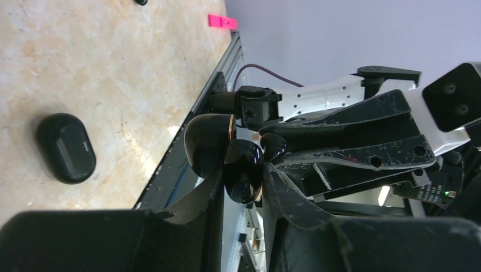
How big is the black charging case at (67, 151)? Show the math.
Real size ≈ 6.3 cm
Edge pixels: (53, 114), (79, 182)
Size in pixels = √((79 − 53)² + (182 − 114)²) = 73 px
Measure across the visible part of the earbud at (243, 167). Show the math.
Real size ≈ 3.5 cm
Edge pixels: (238, 202), (248, 141)
Size in pixels = √((248 − 238)² + (202 − 141)²) = 62 px
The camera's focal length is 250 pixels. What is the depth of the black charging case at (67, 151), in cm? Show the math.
Depth = focal length × real size / size in pixels = 250 × 6.3 / 73 = 21.6 cm
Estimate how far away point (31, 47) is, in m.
0.199
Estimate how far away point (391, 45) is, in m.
0.675
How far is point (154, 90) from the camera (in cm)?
36.0
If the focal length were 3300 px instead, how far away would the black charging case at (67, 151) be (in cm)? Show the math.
Depth = focal length × real size / size in pixels = 3300 × 6.3 / 73 = 284.8 cm
